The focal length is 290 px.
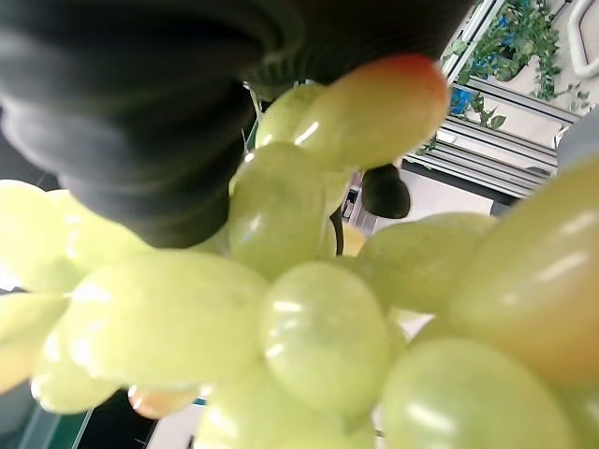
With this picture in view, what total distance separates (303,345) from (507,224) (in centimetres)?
4.9

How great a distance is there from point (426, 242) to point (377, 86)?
0.037 metres

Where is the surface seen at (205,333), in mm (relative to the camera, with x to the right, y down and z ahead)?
(-17, 20, 62)

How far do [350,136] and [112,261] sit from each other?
6.4cm

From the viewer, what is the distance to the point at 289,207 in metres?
0.066

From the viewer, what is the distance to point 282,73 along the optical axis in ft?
0.235

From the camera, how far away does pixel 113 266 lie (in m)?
0.067

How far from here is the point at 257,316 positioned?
0.064 metres

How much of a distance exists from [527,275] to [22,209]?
116mm

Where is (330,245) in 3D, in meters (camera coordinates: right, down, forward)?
(0.012, 0.002, 0.080)

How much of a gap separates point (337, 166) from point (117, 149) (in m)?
0.045

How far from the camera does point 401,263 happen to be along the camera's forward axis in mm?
69

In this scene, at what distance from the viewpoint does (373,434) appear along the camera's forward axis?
2.38 inches

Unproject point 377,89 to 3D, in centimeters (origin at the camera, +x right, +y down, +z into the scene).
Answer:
(2.0, -3.2, 6.3)

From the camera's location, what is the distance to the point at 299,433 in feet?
0.197

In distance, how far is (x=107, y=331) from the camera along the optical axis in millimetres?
63

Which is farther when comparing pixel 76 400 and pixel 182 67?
pixel 76 400

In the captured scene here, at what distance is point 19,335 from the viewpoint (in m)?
0.075

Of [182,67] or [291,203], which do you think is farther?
[291,203]

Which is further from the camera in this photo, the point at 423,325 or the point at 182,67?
the point at 423,325

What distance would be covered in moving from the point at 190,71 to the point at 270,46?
0.060 ft
